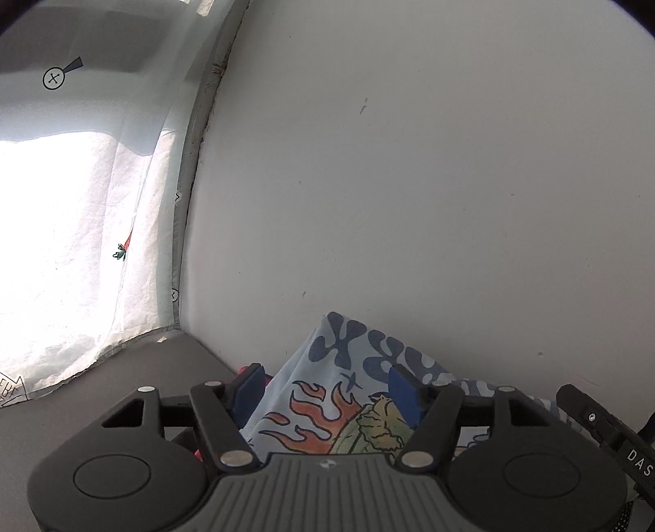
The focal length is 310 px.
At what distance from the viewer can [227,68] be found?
309 mm

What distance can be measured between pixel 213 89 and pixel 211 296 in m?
0.305

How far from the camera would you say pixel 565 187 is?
6.92 inches

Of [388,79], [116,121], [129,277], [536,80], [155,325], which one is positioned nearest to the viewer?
[536,80]

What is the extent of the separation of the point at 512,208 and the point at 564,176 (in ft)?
0.185

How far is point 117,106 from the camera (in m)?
0.245

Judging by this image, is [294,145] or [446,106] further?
[294,145]

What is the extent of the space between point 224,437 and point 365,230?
0.242 metres

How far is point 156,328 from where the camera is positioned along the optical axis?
486 millimetres

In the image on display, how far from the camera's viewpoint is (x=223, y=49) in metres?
0.299

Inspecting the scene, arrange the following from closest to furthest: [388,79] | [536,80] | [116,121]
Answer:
1. [536,80]
2. [388,79]
3. [116,121]

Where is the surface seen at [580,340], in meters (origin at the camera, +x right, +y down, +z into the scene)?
(0.214, 0.036, 0.191)

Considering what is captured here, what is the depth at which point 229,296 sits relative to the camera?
1.349 ft

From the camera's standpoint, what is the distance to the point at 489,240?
223 mm

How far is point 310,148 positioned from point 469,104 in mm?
162

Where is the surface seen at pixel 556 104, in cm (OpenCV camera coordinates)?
(18.8, -15.8, 15.8)

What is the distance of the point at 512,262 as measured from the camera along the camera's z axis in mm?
217

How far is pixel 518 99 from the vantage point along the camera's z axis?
0.573 ft

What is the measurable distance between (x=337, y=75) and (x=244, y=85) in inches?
5.15

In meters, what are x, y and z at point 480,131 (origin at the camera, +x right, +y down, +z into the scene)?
(0.126, -0.136, 0.202)

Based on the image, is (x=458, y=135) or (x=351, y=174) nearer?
(x=458, y=135)

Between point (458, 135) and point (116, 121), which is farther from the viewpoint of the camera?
point (116, 121)

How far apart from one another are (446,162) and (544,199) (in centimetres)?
8.8
